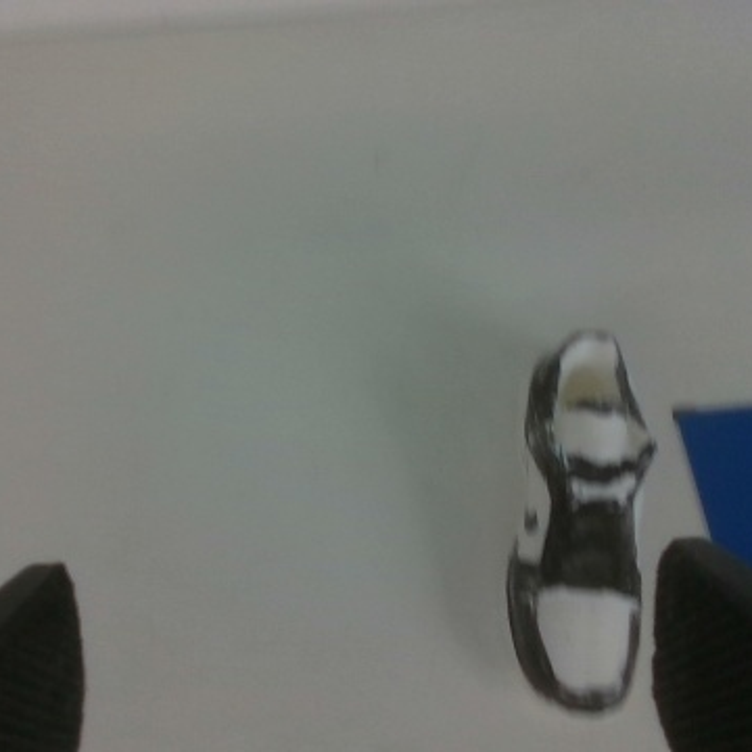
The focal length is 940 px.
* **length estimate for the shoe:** 0.152 metres.
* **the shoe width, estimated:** 0.043 metres.
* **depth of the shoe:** 0.365 metres.
